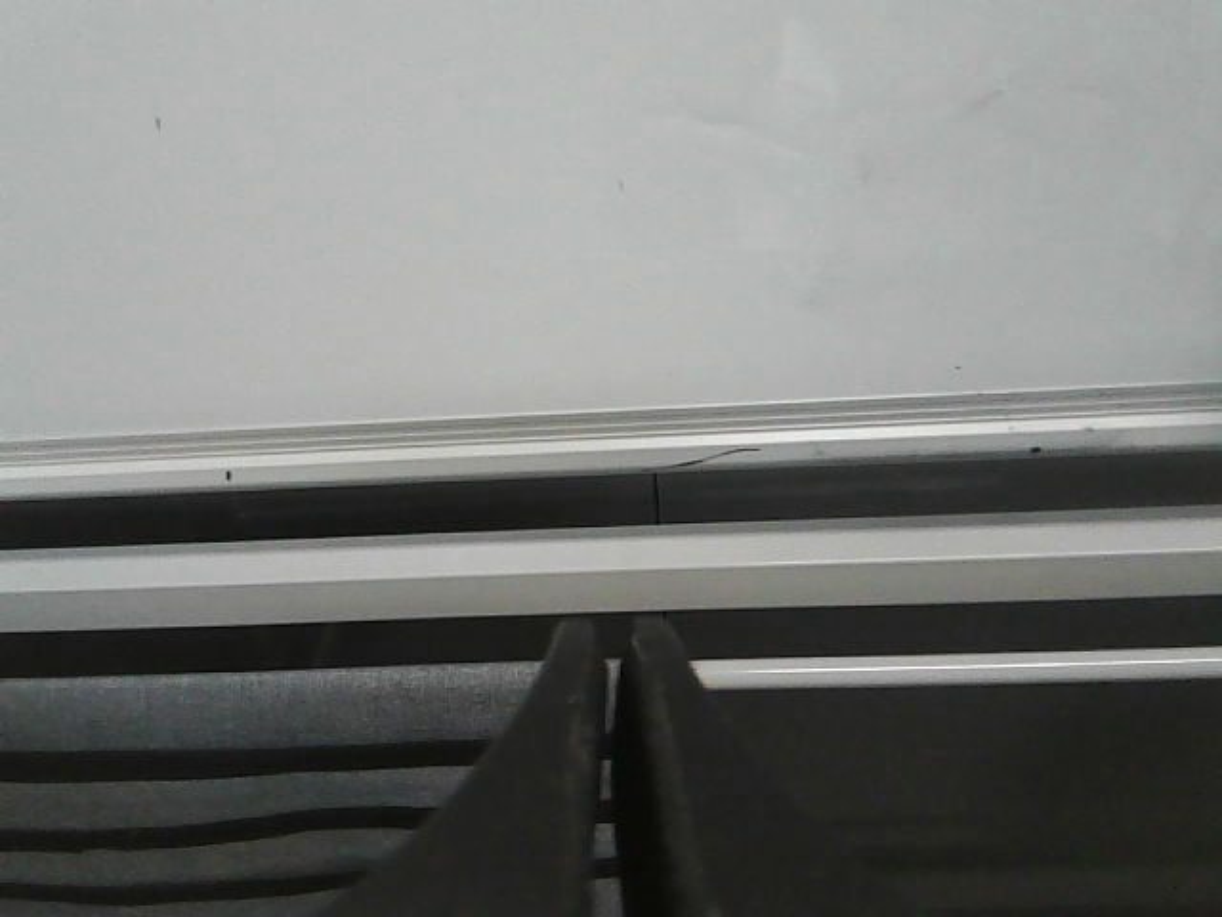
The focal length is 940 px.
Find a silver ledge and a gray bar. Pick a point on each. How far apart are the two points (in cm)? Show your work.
Silver ledge: pixel (611, 436), depth ≈ 25.9 cm
Gray bar: pixel (611, 570), depth ≈ 28.4 cm
Difference in the image plane ≈ 4.1 cm
Depth difference = 28.4 - 25.9 = 2.5 cm
Straight-line distance = √(difference in the image plane² + depth difference²) = √(4.1² + 2.5²) = 4.8 cm
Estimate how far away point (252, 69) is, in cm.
20.5
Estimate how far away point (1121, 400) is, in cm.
24.7
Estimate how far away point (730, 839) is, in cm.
7.0
